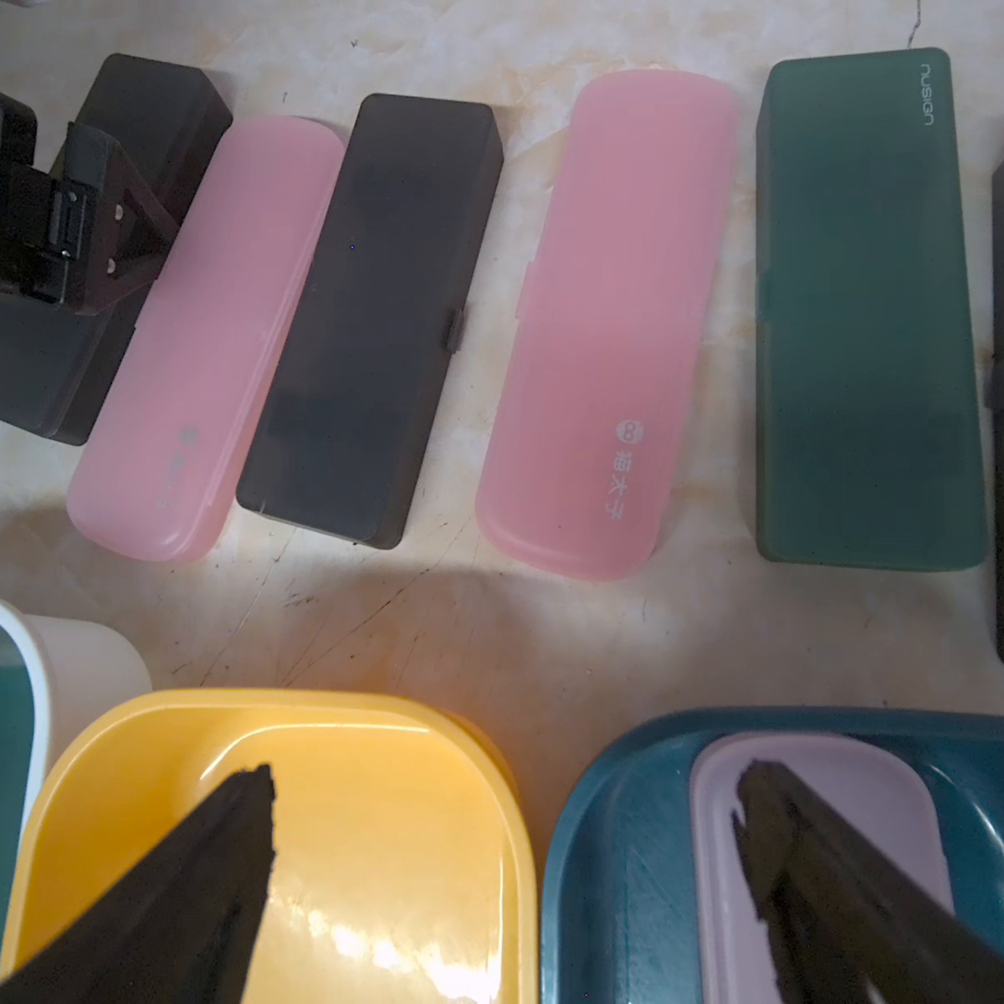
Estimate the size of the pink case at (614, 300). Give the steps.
Real size ≈ 22.5 cm
Opposite edges: (557, 571), (664, 71)
Size in pixels = √((664 − 557)² + (571 − 71)²) = 511 px
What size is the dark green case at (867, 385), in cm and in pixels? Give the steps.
Real size ≈ 20.5 cm
Opposite edges: (860, 54), (872, 566)
Size in pixels = √((872 − 860)² + (566 − 54)²) = 512 px
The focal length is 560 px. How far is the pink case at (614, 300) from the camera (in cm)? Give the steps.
Distance = focal length × real size ÷ size in pixels = 560 × 22.5 ÷ 511 = 24.7 cm
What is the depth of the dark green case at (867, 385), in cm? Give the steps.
Distance = focal length × real size ÷ size in pixels = 560 × 20.5 ÷ 512 = 22.4 cm
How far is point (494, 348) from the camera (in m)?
0.270
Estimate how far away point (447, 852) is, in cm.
21.9
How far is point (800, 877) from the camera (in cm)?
8.4
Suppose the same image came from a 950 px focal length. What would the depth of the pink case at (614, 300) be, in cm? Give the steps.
Distance = focal length × real size ÷ size in pixels = 950 × 22.5 ÷ 511 = 41.8 cm
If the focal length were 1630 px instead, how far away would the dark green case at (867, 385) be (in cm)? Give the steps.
Distance = focal length × real size ÷ size in pixels = 1630 × 20.5 ÷ 512 = 65.3 cm
